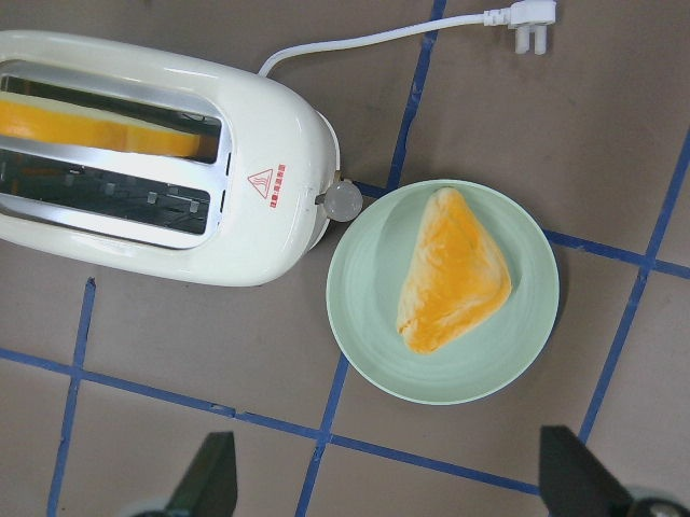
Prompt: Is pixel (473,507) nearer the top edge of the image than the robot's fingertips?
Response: No.

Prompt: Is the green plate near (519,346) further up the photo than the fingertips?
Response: Yes.

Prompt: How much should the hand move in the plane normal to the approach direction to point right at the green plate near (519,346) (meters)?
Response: Aligning the claw with the green plate near (519,346) in the gripper frame takes 0.141 meters right and 0.047 meters down.

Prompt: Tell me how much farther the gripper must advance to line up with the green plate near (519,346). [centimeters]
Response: The remaining forward travel before the fingers are even with the green plate near (519,346) is 28.3 centimeters.

